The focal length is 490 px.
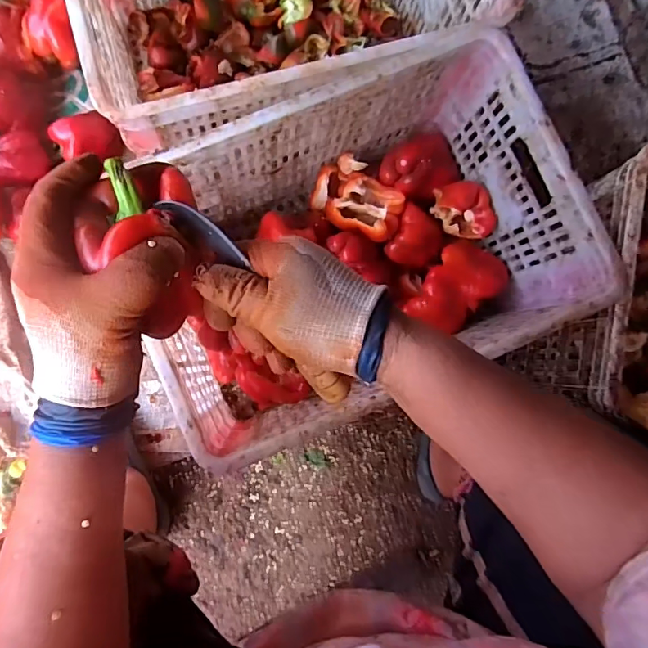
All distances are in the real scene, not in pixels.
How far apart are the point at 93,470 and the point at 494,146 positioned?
24.29 inches

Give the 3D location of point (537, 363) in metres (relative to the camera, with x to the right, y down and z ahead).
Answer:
(0.303, 0.055, 0.730)

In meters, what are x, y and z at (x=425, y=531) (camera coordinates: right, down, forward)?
(0.158, 0.326, 0.800)

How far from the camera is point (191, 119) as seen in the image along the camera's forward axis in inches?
23.50

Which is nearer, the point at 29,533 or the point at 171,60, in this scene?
the point at 29,533

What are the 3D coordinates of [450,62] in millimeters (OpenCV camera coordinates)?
(153, -320, 597)

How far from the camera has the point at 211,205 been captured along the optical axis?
2.311 feet

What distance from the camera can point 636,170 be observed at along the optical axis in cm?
58.3

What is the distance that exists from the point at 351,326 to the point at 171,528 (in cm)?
63.7

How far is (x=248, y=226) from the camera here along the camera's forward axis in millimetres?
795

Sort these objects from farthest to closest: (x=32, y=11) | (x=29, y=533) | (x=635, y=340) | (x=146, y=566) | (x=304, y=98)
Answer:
(x=32, y=11)
(x=635, y=340)
(x=304, y=98)
(x=146, y=566)
(x=29, y=533)

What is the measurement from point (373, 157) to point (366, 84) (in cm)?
23.8

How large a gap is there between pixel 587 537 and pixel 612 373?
321 mm

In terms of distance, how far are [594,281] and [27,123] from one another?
842mm

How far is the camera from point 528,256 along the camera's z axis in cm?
70.1

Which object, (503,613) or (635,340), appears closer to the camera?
(503,613)

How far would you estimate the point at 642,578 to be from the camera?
0.267 metres

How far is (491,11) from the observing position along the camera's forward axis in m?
0.611

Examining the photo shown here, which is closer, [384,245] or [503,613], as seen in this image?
[503,613]

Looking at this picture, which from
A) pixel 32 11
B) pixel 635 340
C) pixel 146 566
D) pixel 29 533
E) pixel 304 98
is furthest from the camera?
pixel 32 11

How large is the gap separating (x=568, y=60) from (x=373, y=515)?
86.9 centimetres

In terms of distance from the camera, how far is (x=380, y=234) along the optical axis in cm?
71.1

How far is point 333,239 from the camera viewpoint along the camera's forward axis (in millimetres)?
726
